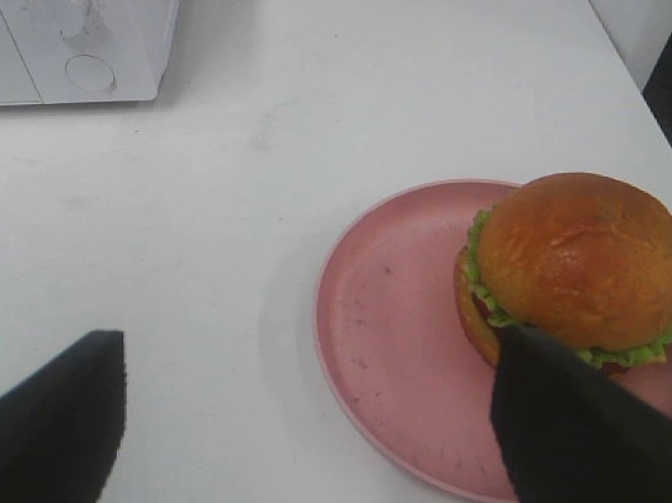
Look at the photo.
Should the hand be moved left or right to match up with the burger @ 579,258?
right
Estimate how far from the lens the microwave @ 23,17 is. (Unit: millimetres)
456 mm
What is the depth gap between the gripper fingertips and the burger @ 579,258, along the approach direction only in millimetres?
162 mm
